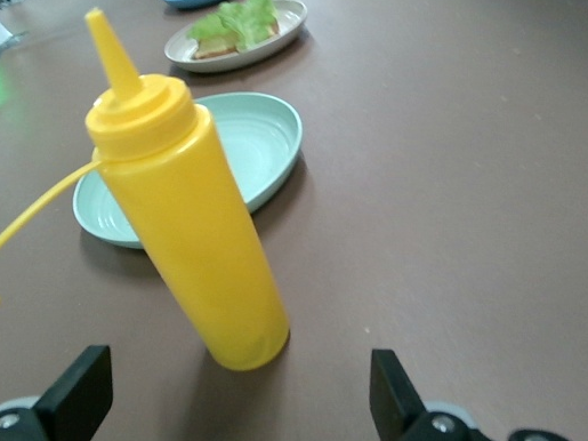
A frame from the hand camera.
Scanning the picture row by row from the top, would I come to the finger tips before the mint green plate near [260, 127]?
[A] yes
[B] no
B
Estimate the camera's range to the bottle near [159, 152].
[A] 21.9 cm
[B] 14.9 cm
B
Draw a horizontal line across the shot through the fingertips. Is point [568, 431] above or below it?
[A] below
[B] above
A
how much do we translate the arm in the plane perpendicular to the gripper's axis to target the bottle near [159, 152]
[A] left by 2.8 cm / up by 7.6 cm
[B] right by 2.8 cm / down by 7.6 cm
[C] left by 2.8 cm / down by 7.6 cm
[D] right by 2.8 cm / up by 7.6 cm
A
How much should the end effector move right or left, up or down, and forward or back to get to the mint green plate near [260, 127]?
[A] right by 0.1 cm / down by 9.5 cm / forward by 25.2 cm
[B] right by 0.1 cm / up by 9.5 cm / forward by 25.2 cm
B
